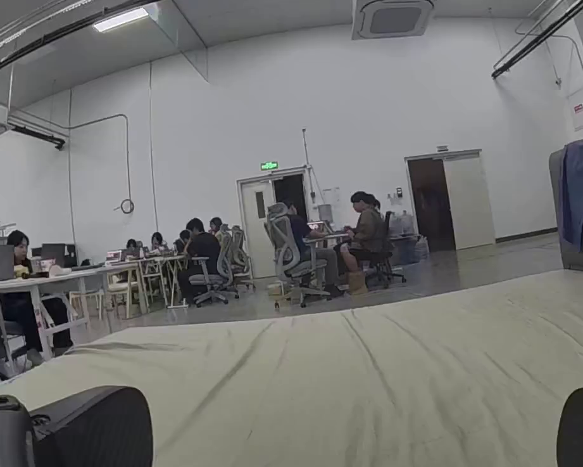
the depth at the point at (190,54)? Reply in plain English.
Depth: 6.69 m.
Out of the point at (498,97) and the point at (352,427), which one is the farther away? Reply in plain English.
The point at (498,97).
What is the direct line distance between the point at (190,54) and the point at (498,97)? Reply in plain English.
Just about 6.76 m.
How much distance separates the camera from the point at (85,69)? Reply in plain English.
7.35 m.
Need depth of the point at (218,205) from the camera. Reply in plain English.
It's 7.53 m away.
Can you measure the point at (351,345) to the point at (218,205)? Reply in plain English.
Just about 6.88 m.
how about the point at (351,345), is it farther than 1.5 m from the camera
Write 1 for yes and 0 for no.
0
